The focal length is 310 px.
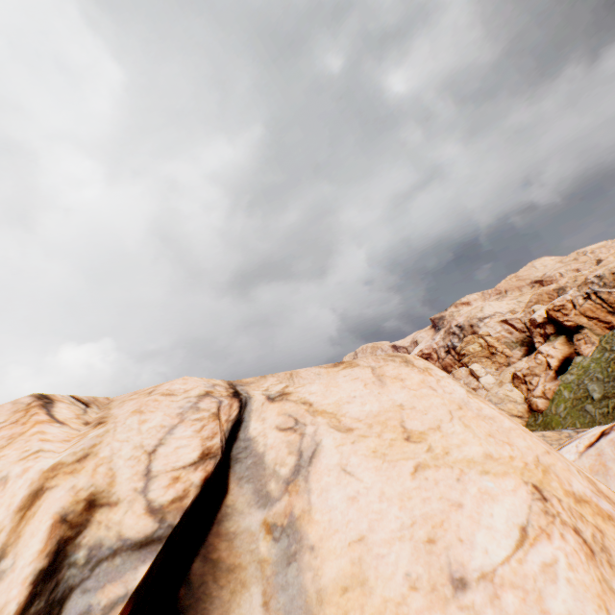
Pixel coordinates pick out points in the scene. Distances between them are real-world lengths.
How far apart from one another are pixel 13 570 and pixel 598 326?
47.9 metres

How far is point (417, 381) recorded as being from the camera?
9.28m

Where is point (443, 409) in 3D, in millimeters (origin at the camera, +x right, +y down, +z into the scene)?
(3536, 2661, 7996)

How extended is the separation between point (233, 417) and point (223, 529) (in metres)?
2.09

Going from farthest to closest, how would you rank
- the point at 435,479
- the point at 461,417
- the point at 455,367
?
the point at 455,367, the point at 461,417, the point at 435,479

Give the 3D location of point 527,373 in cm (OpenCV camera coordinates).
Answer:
(2749, 824, 3850)

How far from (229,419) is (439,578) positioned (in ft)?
14.9

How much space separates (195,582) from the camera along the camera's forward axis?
4.47 m

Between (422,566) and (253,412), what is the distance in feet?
13.8

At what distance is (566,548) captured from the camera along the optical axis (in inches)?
203

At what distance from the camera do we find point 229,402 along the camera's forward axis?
270 inches

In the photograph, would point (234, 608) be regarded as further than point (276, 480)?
No

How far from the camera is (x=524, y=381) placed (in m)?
38.7

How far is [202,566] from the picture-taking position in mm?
4660

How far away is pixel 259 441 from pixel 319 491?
5.44 feet

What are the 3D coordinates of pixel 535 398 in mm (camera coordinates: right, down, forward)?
(26139, 10401, 35219)

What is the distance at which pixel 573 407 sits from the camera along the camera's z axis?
30.8 m

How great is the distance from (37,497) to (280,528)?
3.51 meters

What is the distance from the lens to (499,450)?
22.3 ft

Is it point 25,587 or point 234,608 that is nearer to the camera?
point 25,587

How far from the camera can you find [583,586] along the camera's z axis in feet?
15.5

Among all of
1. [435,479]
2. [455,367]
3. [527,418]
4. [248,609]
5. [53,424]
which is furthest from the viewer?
[455,367]

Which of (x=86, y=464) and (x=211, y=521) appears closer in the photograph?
(x=86, y=464)
